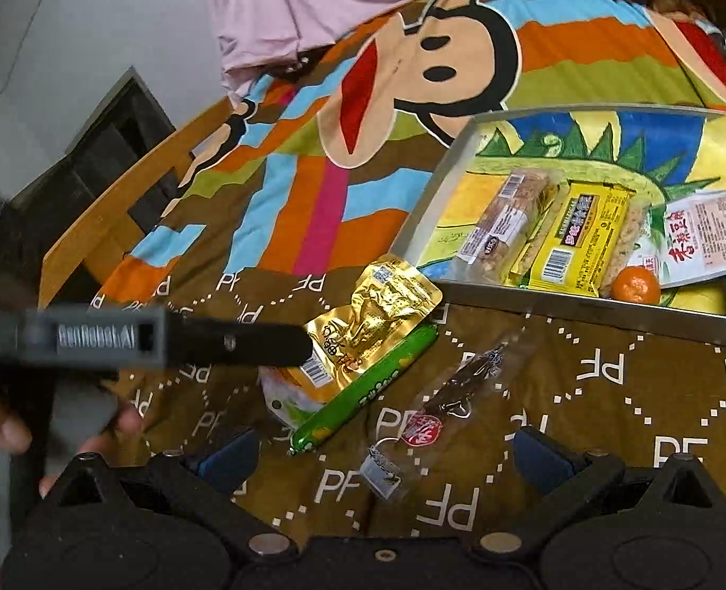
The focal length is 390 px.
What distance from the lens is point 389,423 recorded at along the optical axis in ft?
0.847

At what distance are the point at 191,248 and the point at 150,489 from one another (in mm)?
427

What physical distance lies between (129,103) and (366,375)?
5.750 feet

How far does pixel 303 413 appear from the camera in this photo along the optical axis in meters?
0.292

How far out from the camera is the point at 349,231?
0.436 metres

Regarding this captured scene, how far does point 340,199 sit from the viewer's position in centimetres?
47.7

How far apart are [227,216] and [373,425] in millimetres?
337

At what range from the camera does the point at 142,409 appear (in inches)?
12.89

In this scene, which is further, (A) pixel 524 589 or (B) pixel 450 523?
(B) pixel 450 523

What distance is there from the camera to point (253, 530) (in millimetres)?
57

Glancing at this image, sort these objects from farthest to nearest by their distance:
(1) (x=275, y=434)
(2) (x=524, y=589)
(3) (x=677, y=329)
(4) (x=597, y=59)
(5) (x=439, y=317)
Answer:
(4) (x=597, y=59) > (5) (x=439, y=317) > (1) (x=275, y=434) > (3) (x=677, y=329) > (2) (x=524, y=589)

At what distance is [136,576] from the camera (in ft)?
0.127

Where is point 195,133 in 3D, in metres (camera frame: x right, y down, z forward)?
(-0.361, -0.352, 0.746)

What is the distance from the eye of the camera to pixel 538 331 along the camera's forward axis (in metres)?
0.259

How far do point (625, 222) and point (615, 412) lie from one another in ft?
0.486

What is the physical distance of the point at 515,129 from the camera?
414 millimetres

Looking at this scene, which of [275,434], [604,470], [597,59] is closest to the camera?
[604,470]

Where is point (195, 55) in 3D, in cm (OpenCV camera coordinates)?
(-59.1, -84.7, 110.4)

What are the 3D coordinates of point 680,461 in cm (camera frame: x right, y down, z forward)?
(7.7, 3.8, 6.6)

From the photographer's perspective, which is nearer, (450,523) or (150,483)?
(150,483)

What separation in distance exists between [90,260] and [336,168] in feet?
1.428

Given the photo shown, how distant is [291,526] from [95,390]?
143 mm

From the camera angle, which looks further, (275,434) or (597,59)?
(597,59)
